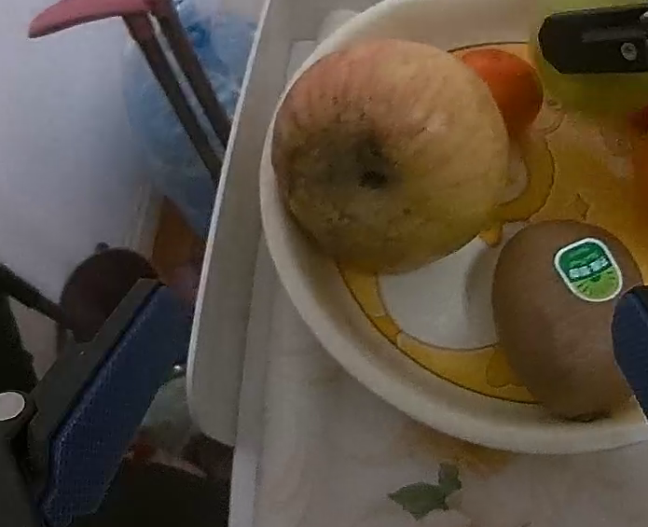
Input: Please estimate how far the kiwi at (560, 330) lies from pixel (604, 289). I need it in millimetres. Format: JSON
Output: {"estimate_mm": 17}
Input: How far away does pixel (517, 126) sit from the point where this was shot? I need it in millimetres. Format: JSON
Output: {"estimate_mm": 200}
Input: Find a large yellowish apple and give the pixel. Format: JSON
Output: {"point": [389, 153]}
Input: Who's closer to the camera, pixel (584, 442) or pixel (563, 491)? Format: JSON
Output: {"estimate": "pixel (584, 442)"}
